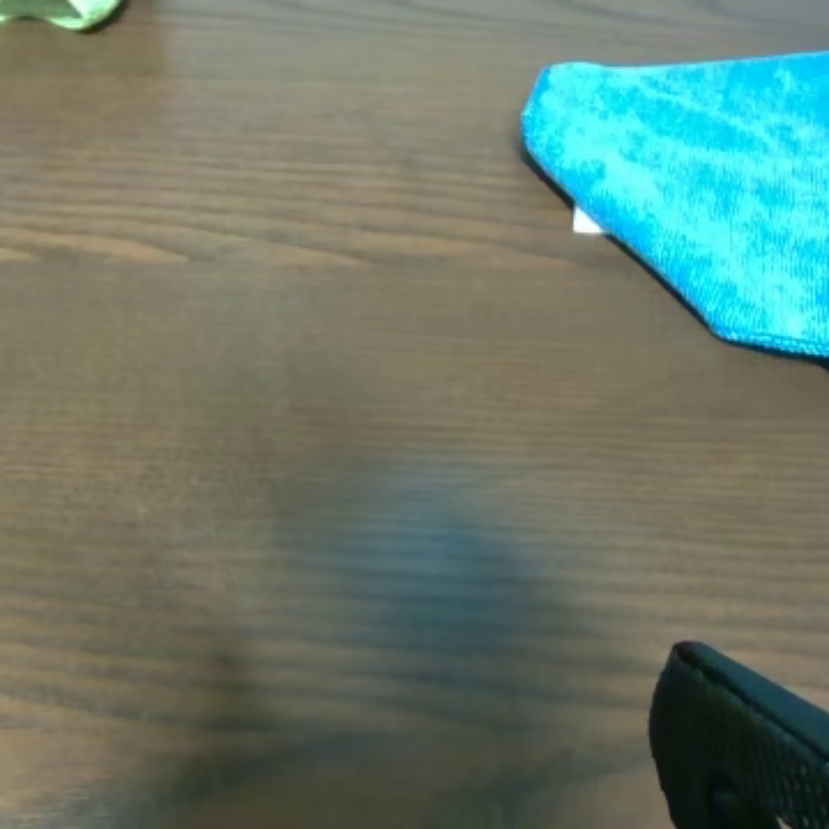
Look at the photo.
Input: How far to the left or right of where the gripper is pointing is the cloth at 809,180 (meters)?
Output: Just about 0.227m to the right.
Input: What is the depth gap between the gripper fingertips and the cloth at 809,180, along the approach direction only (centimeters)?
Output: Around 27.6cm forward.
